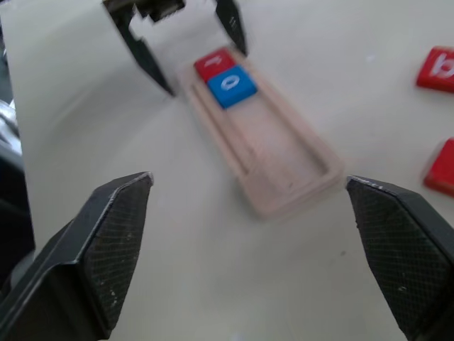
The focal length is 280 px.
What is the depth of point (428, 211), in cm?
6.9
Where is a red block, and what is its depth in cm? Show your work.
Location: (218, 62)
Endpoints: (199, 73), (230, 55)
Apparent size = √((230 − 199)² + (73 − 55)²) = 36 px
Physical size ≈ 3.3 cm
Depth = focal length × physical size / apparent size = 280 × 3.3 / 36 = 25.7 cm
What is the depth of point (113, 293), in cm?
6.8
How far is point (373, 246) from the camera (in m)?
0.083
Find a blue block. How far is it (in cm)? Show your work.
Location: (230, 87)
Endpoints: (214, 95), (249, 77)
Apparent size = √((249 − 214)² + (95 − 77)²) = 39 px
Physical size ≈ 3.2 cm
Depth = focal length × physical size / apparent size = 280 × 3.2 / 39 = 23.0 cm
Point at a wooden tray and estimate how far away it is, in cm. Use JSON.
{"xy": [281, 163], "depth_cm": 18.1}
